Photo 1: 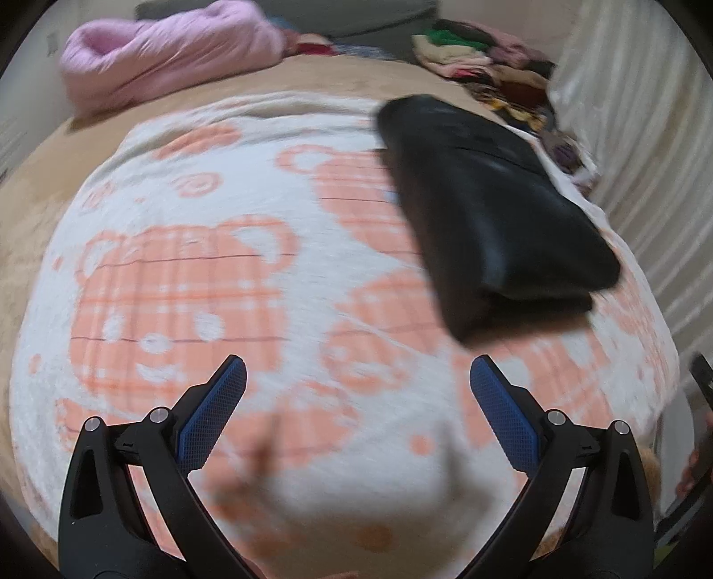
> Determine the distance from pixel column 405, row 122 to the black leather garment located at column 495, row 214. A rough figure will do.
16 cm
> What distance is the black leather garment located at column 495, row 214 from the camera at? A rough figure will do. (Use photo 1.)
18 cm
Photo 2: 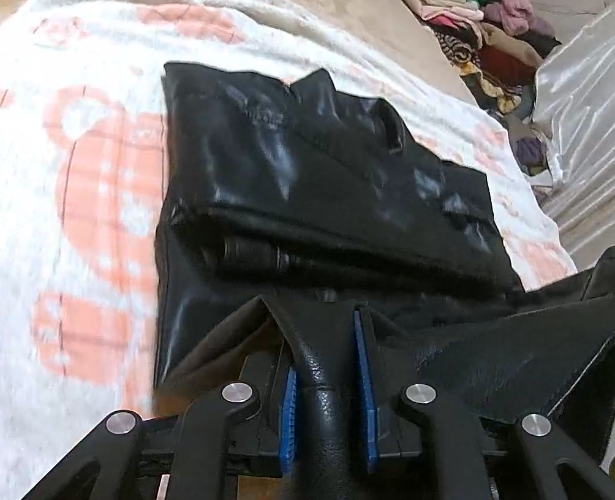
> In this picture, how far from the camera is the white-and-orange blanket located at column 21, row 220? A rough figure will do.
18 cm
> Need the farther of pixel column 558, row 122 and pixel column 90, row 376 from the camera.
Pixel column 558, row 122
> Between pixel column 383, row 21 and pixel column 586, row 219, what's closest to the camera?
Pixel column 383, row 21
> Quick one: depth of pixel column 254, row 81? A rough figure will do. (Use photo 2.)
33 cm
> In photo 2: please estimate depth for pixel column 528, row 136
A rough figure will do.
155 cm
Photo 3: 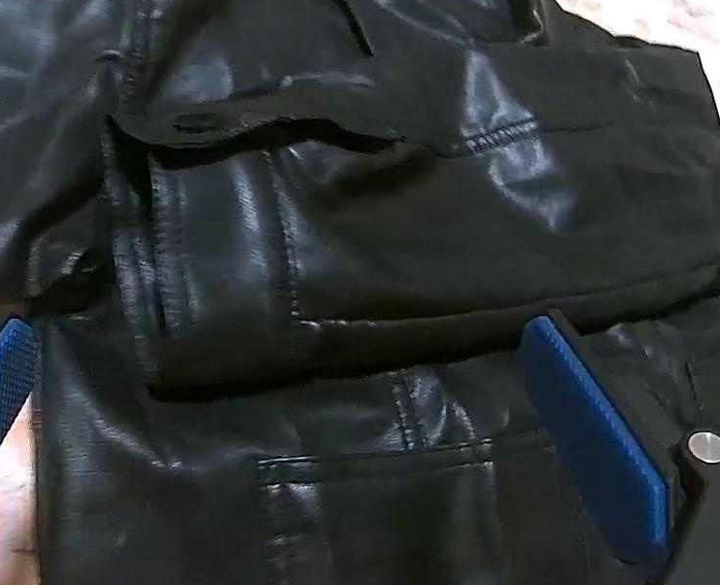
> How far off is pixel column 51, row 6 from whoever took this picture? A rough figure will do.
19 cm
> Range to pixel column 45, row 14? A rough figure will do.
19 cm
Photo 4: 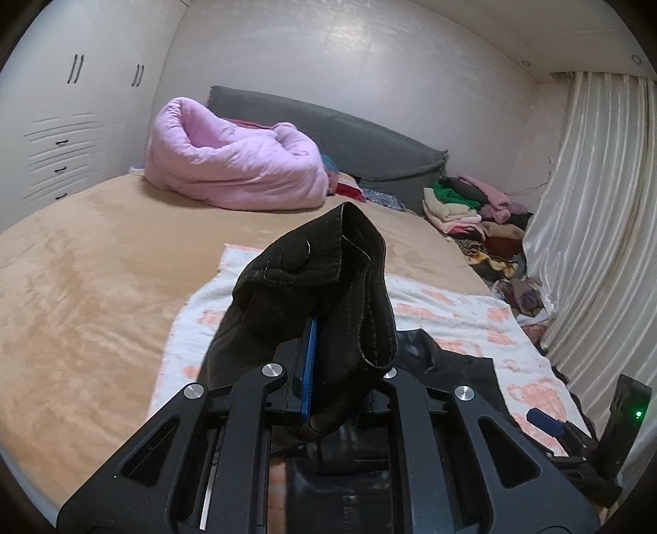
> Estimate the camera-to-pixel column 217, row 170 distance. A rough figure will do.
75 cm
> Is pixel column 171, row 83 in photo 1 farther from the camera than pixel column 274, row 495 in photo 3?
Yes
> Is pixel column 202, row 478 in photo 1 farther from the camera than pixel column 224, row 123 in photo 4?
No
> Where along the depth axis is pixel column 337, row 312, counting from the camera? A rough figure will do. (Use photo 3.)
18 cm
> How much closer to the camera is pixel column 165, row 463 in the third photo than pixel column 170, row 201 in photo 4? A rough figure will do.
61 cm
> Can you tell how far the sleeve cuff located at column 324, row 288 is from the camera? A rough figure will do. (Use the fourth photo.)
10 cm
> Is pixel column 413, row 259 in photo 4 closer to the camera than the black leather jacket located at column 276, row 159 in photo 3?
No
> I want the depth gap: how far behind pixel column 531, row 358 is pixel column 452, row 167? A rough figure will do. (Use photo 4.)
146 cm
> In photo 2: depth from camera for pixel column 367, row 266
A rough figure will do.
29 cm
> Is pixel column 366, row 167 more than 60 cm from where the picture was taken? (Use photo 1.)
No
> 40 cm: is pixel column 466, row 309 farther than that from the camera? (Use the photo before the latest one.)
No
